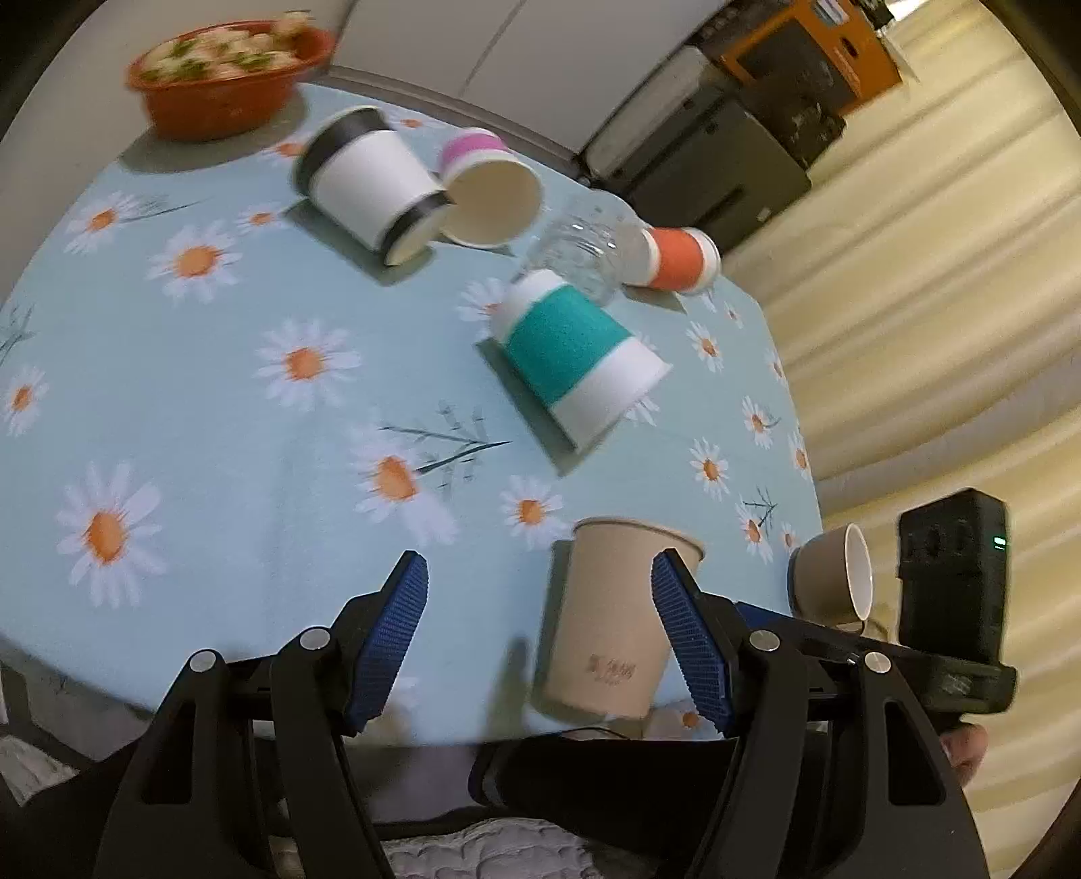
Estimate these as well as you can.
[request] The teal-banded cup at pixel (575, 358) — how wide is it in reality?
[reply] 60 millimeters
[request] Give me the depth of the brown paper cup at pixel (609, 651).
[reply] 160 millimeters
